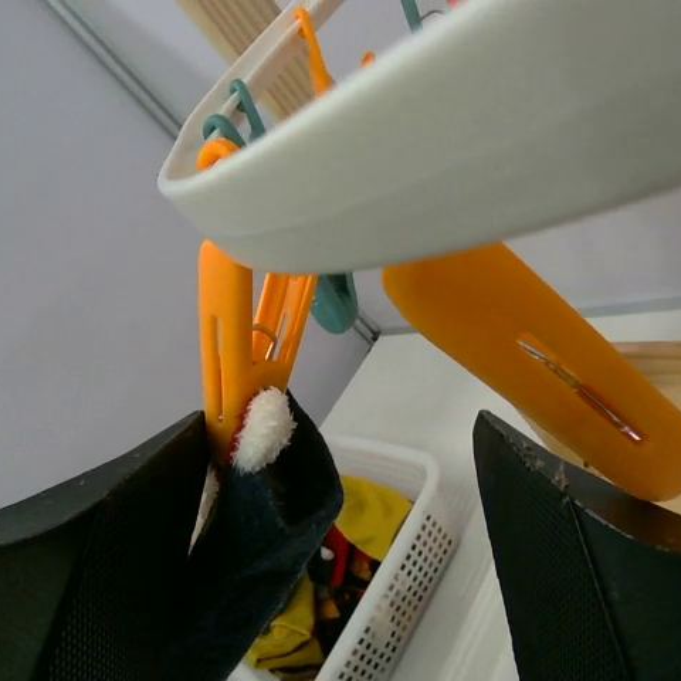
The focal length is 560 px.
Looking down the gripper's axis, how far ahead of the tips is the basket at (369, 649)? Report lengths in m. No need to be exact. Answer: 0.03
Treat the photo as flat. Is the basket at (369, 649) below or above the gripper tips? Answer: below
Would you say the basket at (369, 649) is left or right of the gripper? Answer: right
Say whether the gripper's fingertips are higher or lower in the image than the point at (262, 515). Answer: higher
